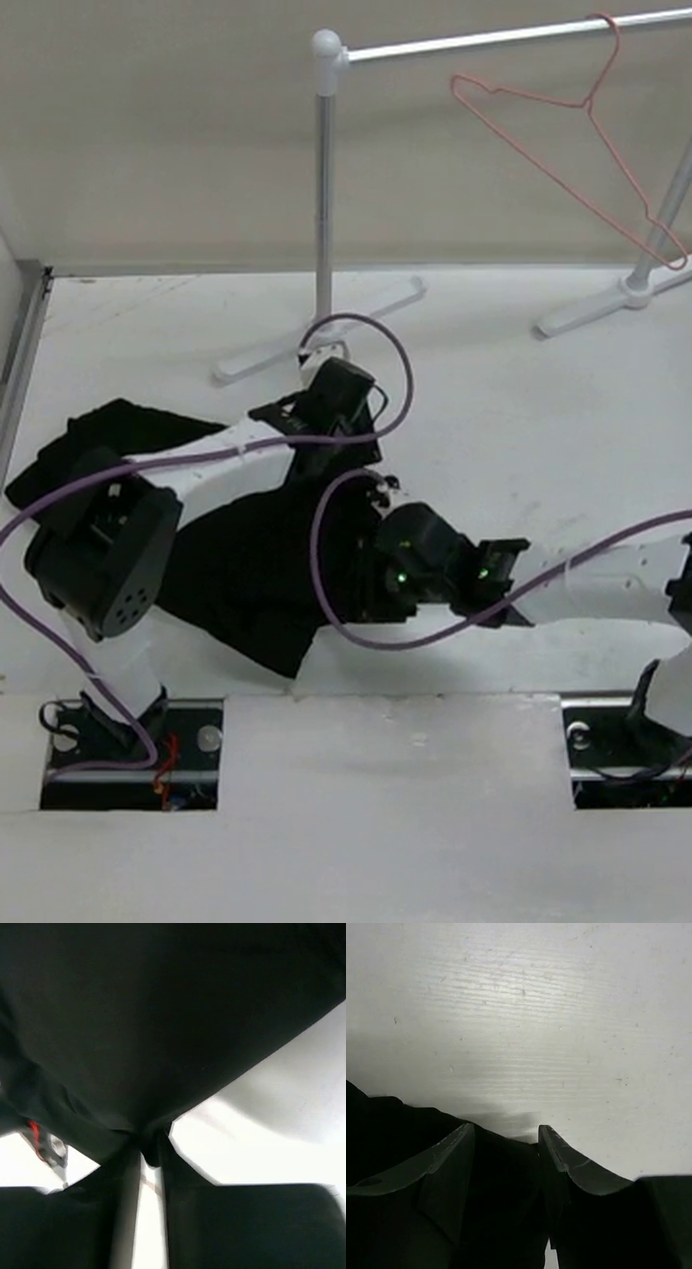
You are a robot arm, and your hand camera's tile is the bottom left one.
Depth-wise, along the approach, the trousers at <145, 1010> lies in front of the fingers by 3.9cm.
